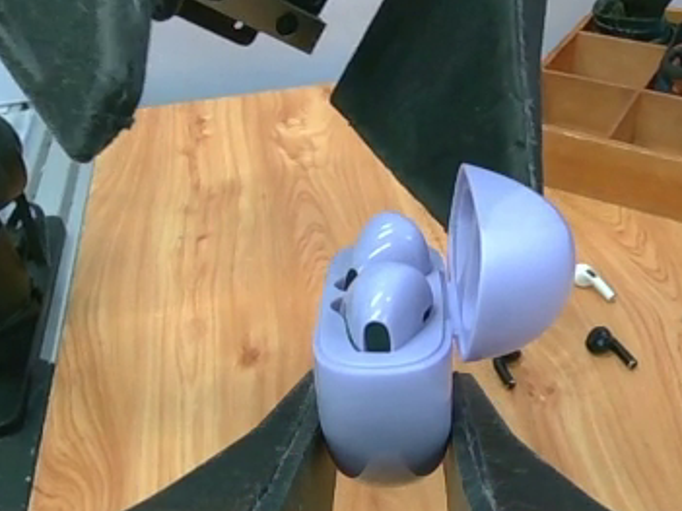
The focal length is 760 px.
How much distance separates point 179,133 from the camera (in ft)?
2.228

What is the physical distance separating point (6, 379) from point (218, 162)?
0.252 metres

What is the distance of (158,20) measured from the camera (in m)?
0.167

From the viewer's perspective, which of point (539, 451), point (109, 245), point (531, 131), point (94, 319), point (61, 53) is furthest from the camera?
point (109, 245)

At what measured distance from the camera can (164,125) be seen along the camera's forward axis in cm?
69.4

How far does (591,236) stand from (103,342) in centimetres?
32.8

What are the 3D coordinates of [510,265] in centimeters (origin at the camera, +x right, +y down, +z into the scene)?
(2.3, 0.1, 10.0)

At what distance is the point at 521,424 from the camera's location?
394 millimetres

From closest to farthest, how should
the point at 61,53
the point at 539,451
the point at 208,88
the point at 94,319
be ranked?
1. the point at 61,53
2. the point at 539,451
3. the point at 94,319
4. the point at 208,88

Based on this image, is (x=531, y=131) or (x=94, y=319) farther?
(x=94, y=319)

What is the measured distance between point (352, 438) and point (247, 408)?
328mm

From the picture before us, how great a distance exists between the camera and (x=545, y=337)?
0.443m

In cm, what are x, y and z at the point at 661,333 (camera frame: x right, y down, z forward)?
(19.3, 4.7, 43.5)

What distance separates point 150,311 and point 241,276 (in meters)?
0.062

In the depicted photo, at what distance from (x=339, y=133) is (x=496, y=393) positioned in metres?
0.313

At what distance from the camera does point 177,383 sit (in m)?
0.446

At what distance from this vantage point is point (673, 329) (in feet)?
1.429

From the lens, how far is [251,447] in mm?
104

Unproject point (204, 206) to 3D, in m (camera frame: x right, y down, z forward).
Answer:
(-0.101, -0.036, 0.585)

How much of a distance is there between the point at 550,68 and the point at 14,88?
485mm

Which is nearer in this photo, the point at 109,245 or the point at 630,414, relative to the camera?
the point at 630,414

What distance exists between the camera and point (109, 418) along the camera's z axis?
432 mm

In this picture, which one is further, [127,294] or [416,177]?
[127,294]
